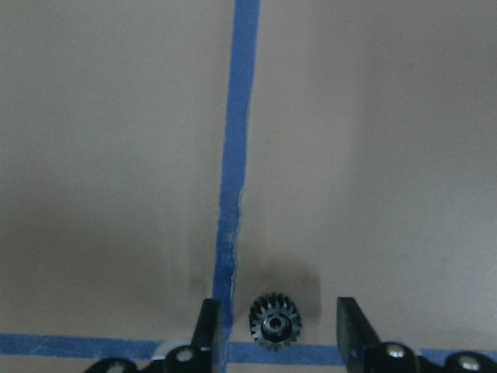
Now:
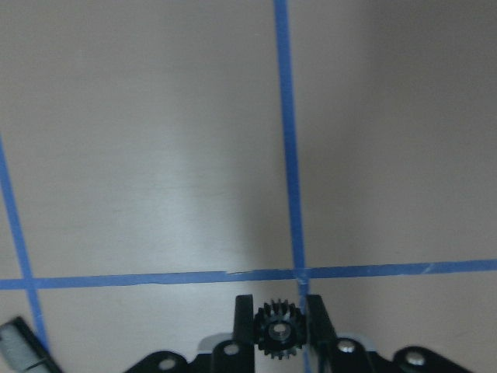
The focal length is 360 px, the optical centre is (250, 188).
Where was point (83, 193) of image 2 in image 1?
out of view
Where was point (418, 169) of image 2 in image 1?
out of view
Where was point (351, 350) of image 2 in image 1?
on the gripper
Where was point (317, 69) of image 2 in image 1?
out of view
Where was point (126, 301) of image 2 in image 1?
out of view
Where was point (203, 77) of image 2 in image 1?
out of view
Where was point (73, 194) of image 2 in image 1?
out of view
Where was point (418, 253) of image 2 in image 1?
out of view
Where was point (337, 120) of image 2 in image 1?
out of view
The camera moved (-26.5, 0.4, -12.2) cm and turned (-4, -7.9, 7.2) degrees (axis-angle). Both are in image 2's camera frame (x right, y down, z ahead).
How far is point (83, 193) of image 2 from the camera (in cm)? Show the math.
In image 1: out of view, so can't triangulate
Depth by eye ≈ 30.0 cm
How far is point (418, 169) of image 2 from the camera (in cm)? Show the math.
In image 1: out of view, so can't triangulate
Depth by eye ≈ 28.2 cm
